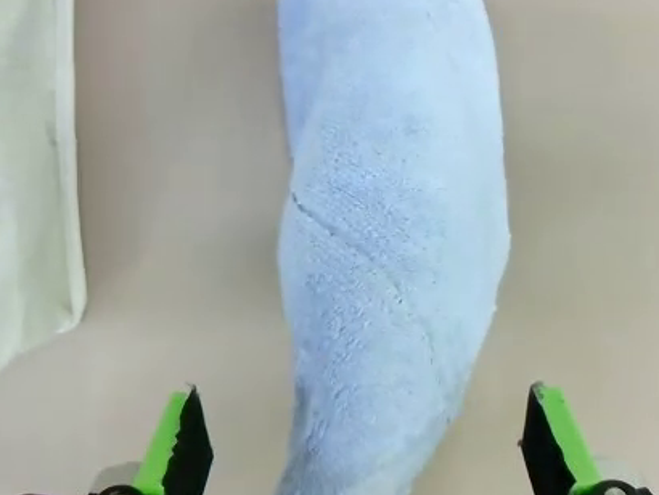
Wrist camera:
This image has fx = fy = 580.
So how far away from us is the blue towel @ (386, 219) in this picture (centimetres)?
14.7 cm.
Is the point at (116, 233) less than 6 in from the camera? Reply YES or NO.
NO.
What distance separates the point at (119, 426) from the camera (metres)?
0.321 m.
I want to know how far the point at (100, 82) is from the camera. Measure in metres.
0.274 m.
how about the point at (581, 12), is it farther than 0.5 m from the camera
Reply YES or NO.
NO.
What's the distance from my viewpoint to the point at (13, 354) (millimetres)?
235 mm.
